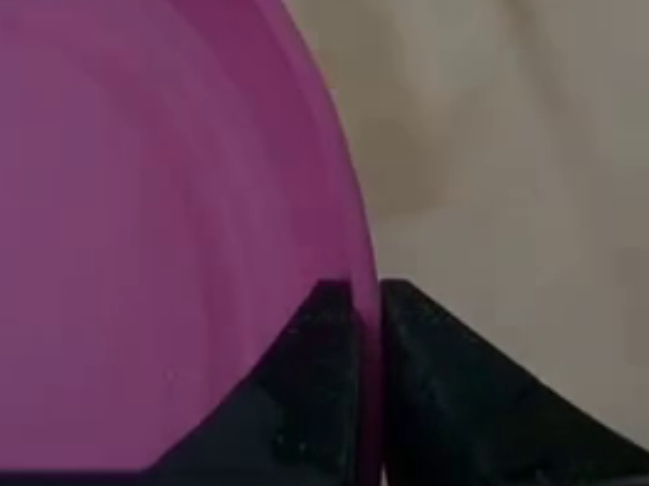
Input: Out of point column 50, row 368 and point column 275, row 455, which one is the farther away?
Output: Point column 50, row 368.
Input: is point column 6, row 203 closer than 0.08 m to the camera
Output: No.
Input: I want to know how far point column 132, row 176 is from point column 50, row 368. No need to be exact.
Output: 0.04 m.
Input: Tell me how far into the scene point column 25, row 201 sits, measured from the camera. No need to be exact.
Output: 0.14 m.
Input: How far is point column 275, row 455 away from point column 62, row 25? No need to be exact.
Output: 0.10 m.
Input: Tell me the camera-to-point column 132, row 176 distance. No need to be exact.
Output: 0.14 m.
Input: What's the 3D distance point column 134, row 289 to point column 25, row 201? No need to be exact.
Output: 0.03 m.
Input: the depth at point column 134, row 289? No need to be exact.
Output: 0.13 m.
